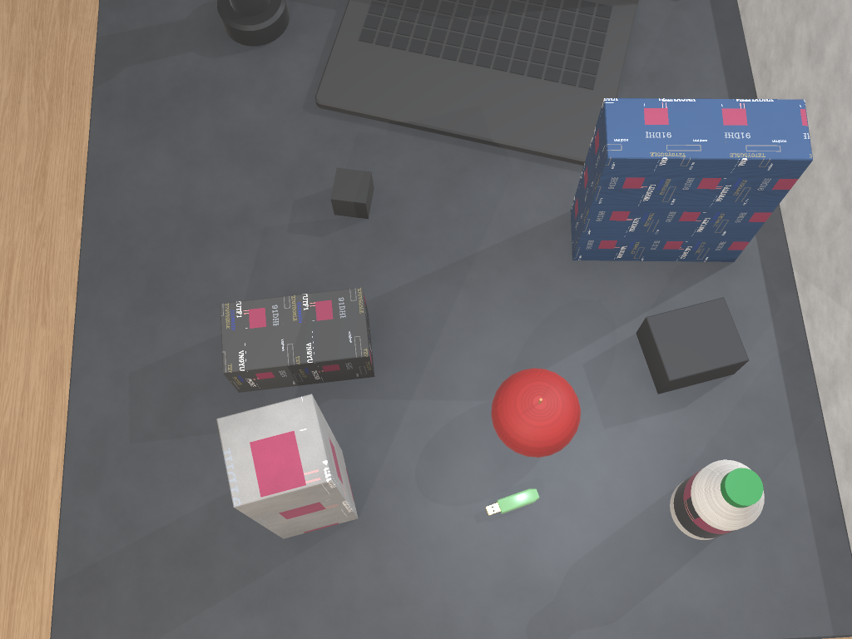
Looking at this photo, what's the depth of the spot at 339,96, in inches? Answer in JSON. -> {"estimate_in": 38.6}
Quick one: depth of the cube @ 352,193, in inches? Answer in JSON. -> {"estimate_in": 36.0}
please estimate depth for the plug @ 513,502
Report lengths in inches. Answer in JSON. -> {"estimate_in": 32.9}
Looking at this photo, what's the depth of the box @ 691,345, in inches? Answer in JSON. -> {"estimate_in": 33.1}
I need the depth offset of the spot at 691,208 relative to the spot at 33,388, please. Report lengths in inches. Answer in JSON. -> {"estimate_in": -39.8}
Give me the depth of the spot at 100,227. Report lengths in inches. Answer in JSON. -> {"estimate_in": 37.2}
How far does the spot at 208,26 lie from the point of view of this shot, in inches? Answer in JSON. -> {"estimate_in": 40.5}
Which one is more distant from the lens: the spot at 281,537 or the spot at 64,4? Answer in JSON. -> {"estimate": "spot at 64,4"}
